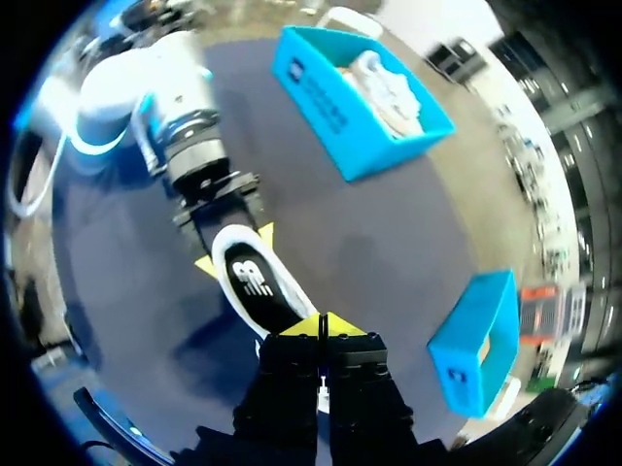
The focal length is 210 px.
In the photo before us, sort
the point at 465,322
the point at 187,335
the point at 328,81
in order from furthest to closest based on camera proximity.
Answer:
the point at 465,322 > the point at 328,81 > the point at 187,335

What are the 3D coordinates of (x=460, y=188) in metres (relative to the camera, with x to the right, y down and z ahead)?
(1.560, -0.575, 1.936)

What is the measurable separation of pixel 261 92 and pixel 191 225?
0.34 m

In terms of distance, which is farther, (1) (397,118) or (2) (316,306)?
(1) (397,118)

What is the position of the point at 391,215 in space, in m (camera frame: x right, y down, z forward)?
(0.139, -0.050, 0.411)

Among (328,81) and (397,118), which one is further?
(397,118)

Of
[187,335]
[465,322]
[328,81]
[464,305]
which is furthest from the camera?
[464,305]

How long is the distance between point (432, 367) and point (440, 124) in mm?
617

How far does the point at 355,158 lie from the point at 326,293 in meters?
0.23

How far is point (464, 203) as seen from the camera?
6.300ft

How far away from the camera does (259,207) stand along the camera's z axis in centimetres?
25.1

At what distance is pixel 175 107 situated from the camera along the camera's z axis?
151mm

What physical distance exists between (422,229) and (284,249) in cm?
32.2

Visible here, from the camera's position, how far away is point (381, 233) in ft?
1.28

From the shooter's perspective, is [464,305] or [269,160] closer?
[269,160]

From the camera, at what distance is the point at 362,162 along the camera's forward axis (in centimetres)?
32.4

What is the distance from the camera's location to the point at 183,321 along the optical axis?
0.756 feet

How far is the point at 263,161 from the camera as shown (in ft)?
1.07

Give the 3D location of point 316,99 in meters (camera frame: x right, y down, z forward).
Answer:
(-0.016, -0.264, 0.323)

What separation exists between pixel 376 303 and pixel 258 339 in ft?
0.71

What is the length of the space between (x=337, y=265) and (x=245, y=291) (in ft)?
0.53

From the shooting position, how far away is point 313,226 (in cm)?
33.9

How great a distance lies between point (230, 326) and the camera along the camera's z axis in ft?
0.85
